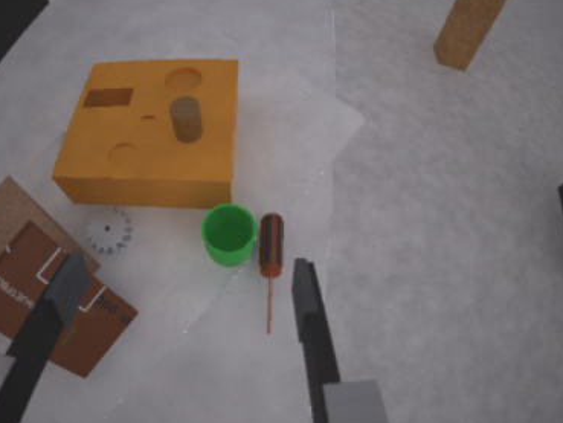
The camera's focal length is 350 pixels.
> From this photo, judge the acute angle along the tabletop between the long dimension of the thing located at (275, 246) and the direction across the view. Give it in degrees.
89
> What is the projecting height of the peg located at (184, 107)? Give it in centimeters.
3.6
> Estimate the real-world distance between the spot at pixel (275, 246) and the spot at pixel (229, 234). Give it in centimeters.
5.0
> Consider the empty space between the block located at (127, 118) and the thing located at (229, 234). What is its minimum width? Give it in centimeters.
1.4
